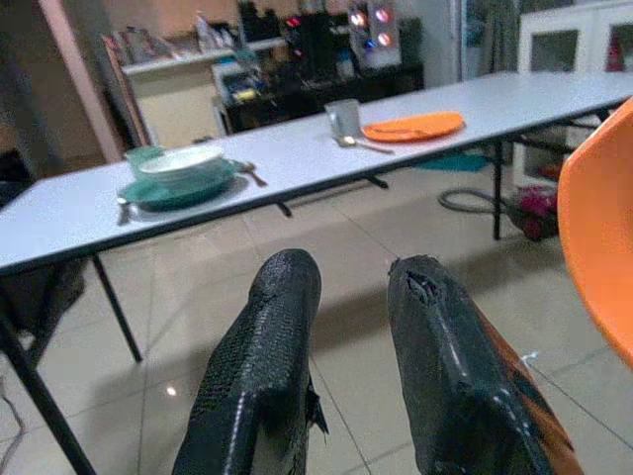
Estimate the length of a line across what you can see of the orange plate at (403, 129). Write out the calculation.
Physical size ≈ 21.6 cm
Endpoints: (365, 135), (462, 121)
Size in the image = √((462 - 365)² + (135 - 121)²) = 98 px
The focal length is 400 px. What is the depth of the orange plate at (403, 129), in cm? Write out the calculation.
Depth = focal length · physical size / size in the image = 400 · 21.6 / 98 = 88.2 cm
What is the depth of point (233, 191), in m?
0.73
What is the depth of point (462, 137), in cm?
80.0
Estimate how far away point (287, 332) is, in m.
0.07
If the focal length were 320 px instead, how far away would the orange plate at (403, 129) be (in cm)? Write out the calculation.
Depth = focal length · physical size / size in the image = 320 · 21.6 / 98 = 70.5 cm
